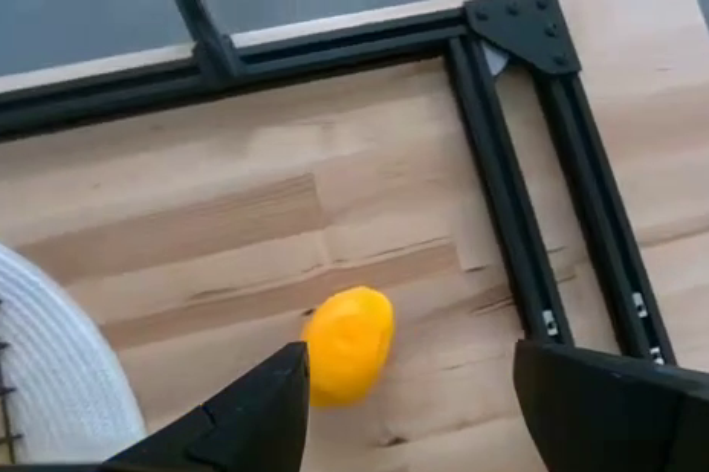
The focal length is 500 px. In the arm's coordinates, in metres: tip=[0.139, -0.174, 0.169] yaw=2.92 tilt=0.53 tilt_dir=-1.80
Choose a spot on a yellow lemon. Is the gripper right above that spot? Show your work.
Yellow lemon: pixel (347, 335)
Spot straight below the gripper: (387, 361)
Error right in the picture ≈ -0.021 m
Error up in the picture ≈ 0.013 m
Picture right, in the arm's axes = (cos(yaw), sin(yaw)) = (cos(2.92), sin(2.92)) = (-0.976, 0.220)
Picture up, in the arm's axes = (-sin(yaw), cos(yaw)) = (-0.220, -0.976)
Move = error right * picture right + error up * picture up = -0.021 * (-0.976, 0.220) + 0.013 * (-0.220, -0.976) = (0.018, -0.017) m
Goal = tip + move = (0.139, -0.174) + (0.018, -0.017) = (0.157, -0.191) m
Length of the move = sqrt(0.018^2 + (-0.017)^2) = 0.025 m
Lined up (within 0.02 m)? 0.025 >= 0.02, so no
